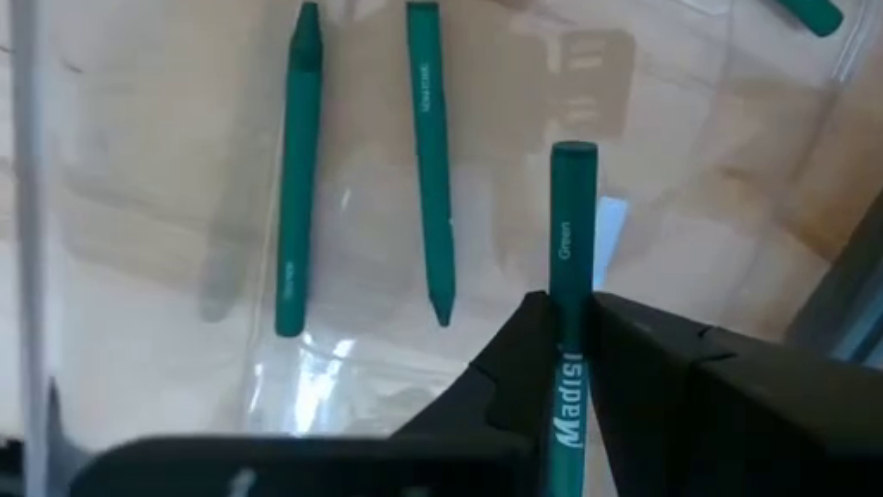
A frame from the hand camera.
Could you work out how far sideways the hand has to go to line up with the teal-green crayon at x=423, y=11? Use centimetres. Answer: Around 3.4 centimetres left.
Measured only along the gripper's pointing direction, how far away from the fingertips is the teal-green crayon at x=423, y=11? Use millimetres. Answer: Estimated 48 millimetres.
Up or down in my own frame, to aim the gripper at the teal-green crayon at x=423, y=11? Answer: Move the gripper up.
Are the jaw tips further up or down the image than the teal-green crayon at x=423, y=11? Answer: In the image, the jaw tips appear further down.
